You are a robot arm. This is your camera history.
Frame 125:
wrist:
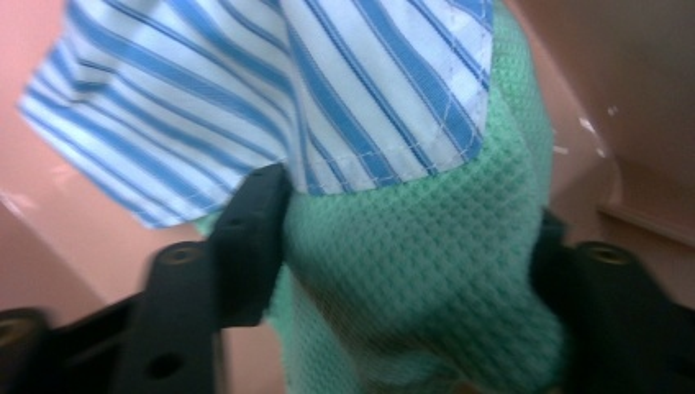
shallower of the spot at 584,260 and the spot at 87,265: the spot at 584,260
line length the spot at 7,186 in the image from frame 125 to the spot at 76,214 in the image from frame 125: 27mm
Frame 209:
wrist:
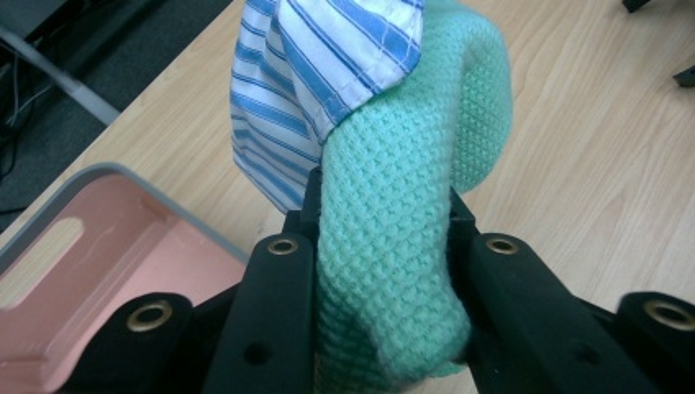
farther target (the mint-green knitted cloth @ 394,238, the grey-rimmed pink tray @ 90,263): the grey-rimmed pink tray
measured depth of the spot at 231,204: 337mm
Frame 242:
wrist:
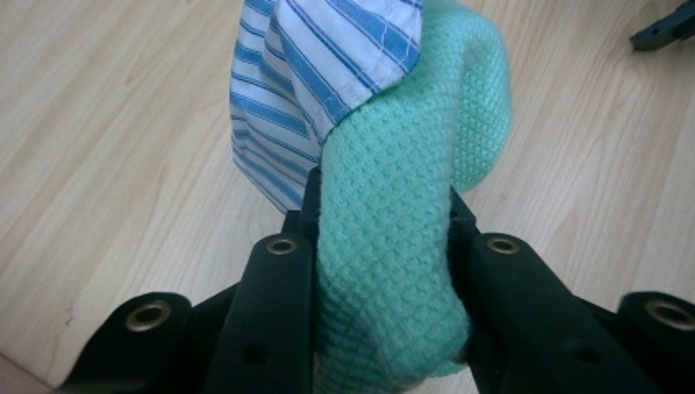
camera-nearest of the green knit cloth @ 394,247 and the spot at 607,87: the green knit cloth @ 394,247
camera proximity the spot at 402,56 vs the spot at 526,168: the spot at 402,56
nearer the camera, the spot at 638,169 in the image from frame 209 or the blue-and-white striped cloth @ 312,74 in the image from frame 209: the blue-and-white striped cloth @ 312,74 in the image from frame 209
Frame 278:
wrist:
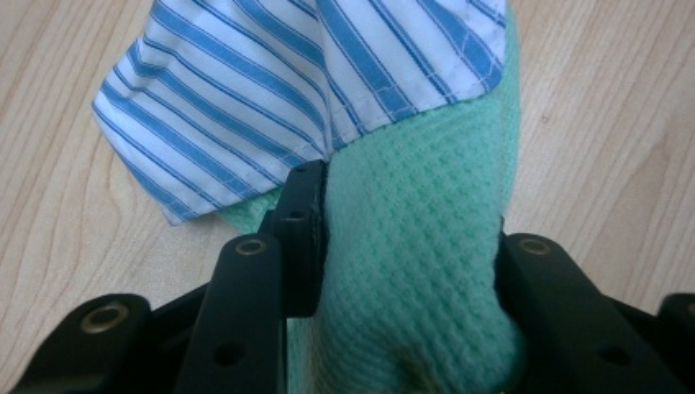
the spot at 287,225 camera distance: 77mm
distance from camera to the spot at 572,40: 122mm
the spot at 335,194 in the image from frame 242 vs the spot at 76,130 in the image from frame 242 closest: the spot at 335,194 in the image from frame 242
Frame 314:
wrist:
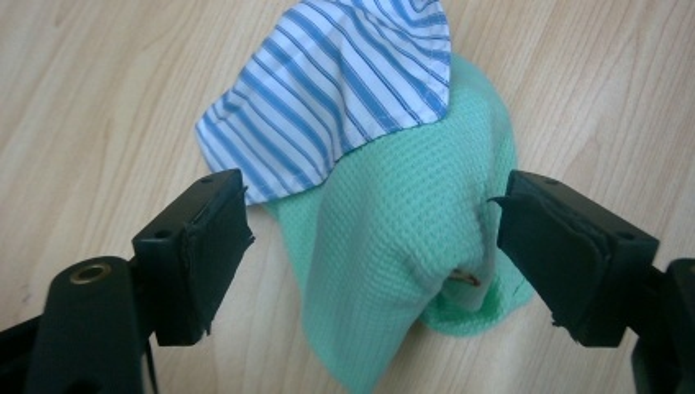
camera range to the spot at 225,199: 92mm
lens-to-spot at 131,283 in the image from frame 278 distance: 119mm
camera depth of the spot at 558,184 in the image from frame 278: 118mm
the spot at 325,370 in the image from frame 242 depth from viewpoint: 75mm
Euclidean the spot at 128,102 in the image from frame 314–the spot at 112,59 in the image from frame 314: 30mm
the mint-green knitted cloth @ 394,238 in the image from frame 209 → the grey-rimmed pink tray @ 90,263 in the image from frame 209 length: 331mm
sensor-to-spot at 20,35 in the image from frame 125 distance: 118mm
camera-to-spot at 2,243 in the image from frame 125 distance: 136mm
